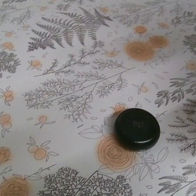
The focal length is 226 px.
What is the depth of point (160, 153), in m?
0.237
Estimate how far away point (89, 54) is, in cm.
32.7
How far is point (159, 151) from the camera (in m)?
0.239
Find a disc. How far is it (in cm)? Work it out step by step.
Location: (137, 129)
Endpoints: (114, 129), (159, 129)
Apparent size = 159 - 114 = 45 px
Actual size: about 4.7 cm
Distance from the camera = focal length * actual size / apparent size = 226 * 4.7 / 45 = 23.6 cm
